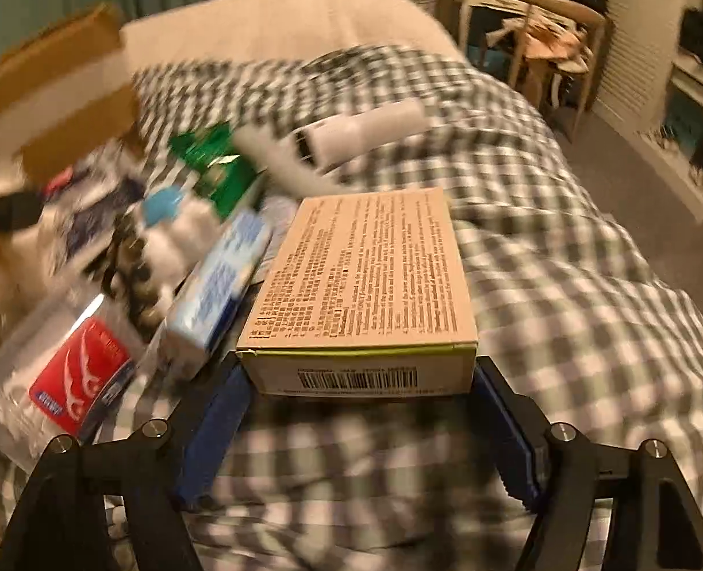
How far is the tan box at 367,270 away from the blue tissue pack at 223,288? Answer in centimeters. A rough figure will do. Leave out the unit. 6
So how far is the spot at pixel 486,419 from the spot at pixel 98,439? Answer in centimeters. A rough figure will do. Leave out the unit. 17
How far is the blue tissue pack at 223,288 from where the picture was taken? Answer in centimeters. A rough figure will do. Leave out the unit. 14
what depth is the tan box at 367,270 at
Answer in centimeters. A rough figure will do. Leave out the unit. 13
Estimate the camera's range to the spot at pixel 98,439. Answer in centimeters. A rough figure will do. Leave out the unit. 13
